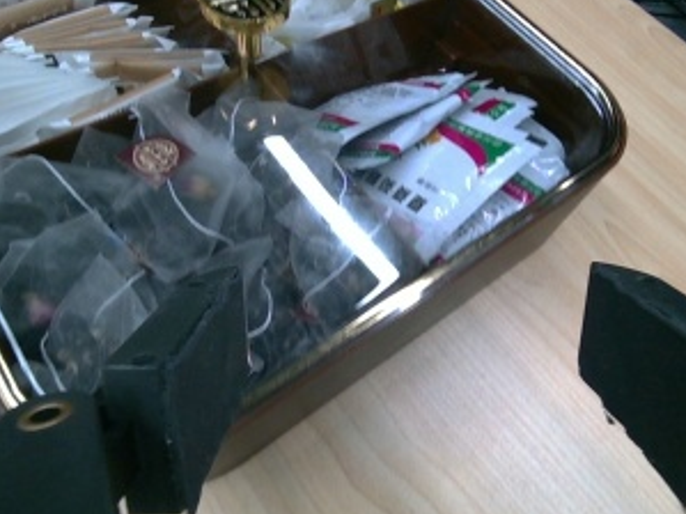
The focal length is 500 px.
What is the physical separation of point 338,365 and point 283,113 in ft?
0.329

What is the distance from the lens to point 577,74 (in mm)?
223

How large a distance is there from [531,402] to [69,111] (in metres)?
0.217

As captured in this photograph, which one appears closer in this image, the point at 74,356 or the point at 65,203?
the point at 74,356

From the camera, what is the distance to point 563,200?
0.190 m

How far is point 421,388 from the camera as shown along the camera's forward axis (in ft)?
0.682

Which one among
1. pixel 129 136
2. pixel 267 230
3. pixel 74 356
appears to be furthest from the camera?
pixel 129 136

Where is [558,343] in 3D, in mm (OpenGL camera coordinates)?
(100, -40, -225)

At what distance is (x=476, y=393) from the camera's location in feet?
0.687

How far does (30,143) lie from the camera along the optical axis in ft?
0.600

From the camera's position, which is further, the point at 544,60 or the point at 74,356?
the point at 544,60

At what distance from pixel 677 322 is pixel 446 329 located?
0.154m

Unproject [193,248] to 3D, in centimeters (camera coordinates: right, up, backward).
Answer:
(-4.9, 0.3, -16.7)

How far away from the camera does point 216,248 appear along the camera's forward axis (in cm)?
16.8

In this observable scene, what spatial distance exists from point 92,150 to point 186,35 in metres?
0.082

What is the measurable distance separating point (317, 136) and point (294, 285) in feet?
0.197

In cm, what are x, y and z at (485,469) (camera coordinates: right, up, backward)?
(5.7, -8.5, -19.5)

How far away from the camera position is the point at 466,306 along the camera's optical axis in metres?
0.229

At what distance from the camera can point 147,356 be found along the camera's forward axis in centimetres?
6.7

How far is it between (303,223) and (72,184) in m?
0.081

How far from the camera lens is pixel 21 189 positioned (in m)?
0.173

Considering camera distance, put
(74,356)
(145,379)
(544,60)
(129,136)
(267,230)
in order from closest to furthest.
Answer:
(145,379)
(74,356)
(267,230)
(129,136)
(544,60)
